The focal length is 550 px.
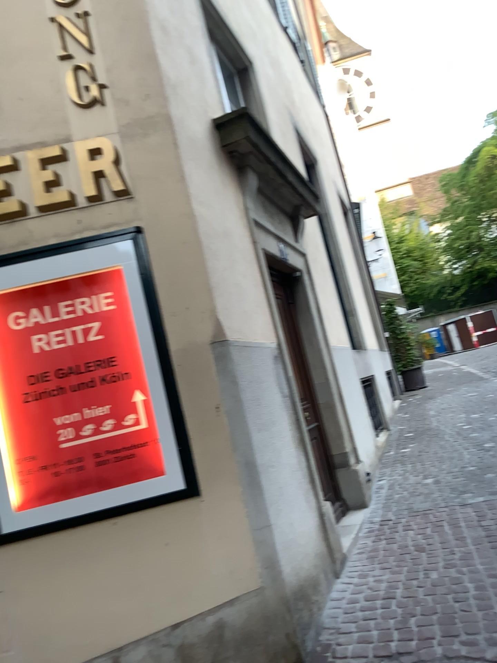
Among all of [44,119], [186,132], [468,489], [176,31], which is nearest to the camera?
[44,119]

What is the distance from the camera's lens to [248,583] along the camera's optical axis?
2.77m

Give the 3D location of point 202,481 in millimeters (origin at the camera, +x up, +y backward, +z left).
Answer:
(-776, -2816, 243)

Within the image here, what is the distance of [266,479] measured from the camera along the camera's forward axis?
10.1 ft

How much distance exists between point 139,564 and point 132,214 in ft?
5.96

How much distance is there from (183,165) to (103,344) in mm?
1092

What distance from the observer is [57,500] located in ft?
9.39

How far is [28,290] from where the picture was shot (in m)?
3.00

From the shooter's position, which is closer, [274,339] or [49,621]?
[49,621]

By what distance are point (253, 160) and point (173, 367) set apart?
6.67 feet

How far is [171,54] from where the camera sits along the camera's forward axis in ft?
11.2

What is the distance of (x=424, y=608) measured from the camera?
9.92 ft

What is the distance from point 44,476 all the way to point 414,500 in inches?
130

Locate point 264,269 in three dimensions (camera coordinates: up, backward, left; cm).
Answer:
(47, -430, -11)

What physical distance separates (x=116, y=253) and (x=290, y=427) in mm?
1628

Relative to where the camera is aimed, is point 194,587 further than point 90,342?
No

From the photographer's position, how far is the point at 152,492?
2.77 meters

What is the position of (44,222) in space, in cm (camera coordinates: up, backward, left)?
(57, -295, 110)

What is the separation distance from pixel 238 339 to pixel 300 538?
122 cm

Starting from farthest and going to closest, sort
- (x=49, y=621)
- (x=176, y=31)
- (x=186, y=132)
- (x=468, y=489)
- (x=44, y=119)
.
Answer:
(x=468, y=489) → (x=176, y=31) → (x=186, y=132) → (x=44, y=119) → (x=49, y=621)

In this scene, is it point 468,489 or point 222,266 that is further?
point 468,489

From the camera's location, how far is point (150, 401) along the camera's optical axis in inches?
113

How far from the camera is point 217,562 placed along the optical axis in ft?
9.10
